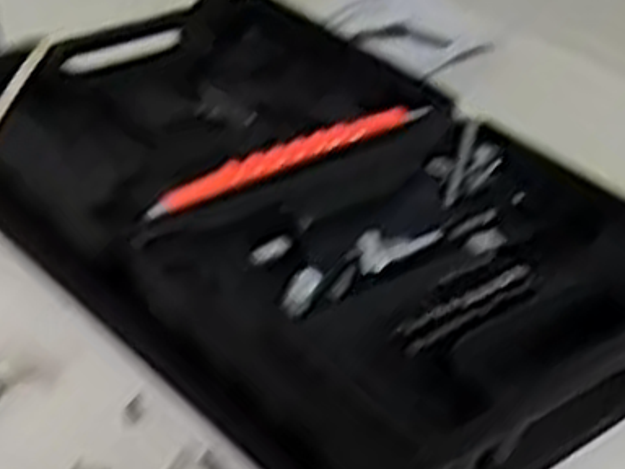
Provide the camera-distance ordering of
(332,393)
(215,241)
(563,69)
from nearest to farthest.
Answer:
1. (332,393)
2. (215,241)
3. (563,69)

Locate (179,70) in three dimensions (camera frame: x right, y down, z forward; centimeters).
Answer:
(-7.0, -8.6, 65.8)

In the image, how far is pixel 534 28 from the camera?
31.34 inches

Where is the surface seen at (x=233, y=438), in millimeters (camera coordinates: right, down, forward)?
(-29, 76, 463)

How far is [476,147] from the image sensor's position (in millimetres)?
601

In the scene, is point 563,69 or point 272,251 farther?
point 563,69

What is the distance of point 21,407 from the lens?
0.470 metres

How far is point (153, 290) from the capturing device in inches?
19.24

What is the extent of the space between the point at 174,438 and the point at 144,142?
0.169m

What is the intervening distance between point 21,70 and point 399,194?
0.187 meters

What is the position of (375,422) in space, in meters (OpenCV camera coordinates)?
(0.022, 0.065, 0.434)

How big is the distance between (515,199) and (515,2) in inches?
9.49

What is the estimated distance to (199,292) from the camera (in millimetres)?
487

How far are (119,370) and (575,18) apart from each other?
41.6 centimetres

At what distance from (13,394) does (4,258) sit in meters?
0.089

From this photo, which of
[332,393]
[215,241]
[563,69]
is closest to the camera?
[332,393]

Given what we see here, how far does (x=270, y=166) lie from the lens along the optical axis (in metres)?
0.570

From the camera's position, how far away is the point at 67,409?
473mm

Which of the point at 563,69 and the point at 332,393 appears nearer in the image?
the point at 332,393

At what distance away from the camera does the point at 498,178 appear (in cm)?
60.0

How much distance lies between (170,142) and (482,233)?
152mm

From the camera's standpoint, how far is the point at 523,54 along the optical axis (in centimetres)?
81.0
